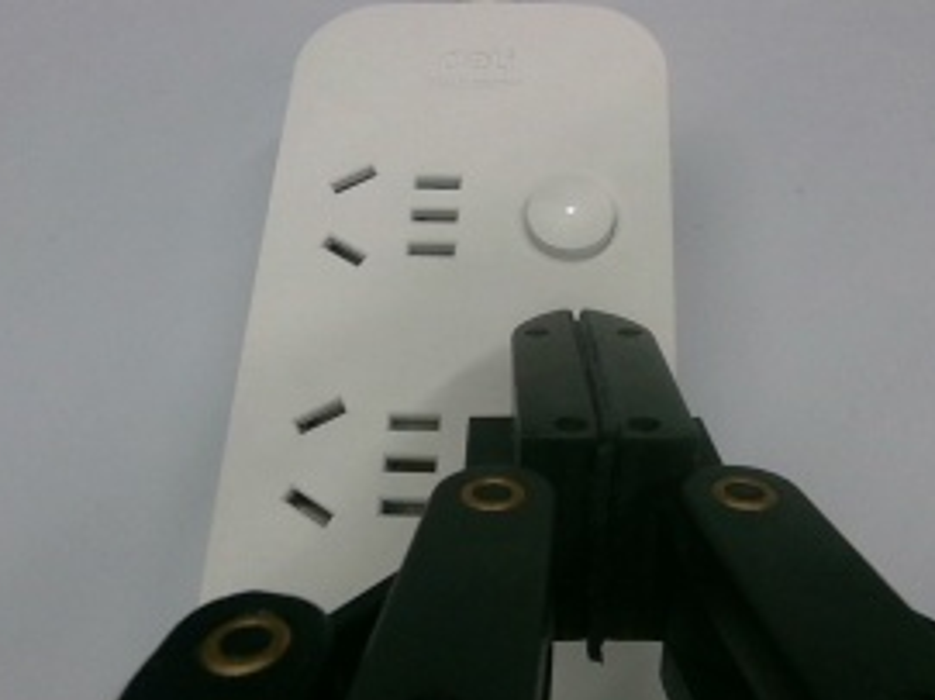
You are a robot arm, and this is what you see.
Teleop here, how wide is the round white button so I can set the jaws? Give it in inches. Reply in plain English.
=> Approximately 0.6 inches.
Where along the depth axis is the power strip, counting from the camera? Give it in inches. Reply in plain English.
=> About 4.8 inches.
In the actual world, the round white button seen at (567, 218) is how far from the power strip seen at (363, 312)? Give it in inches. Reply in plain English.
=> Around 1.5 inches, point to point.
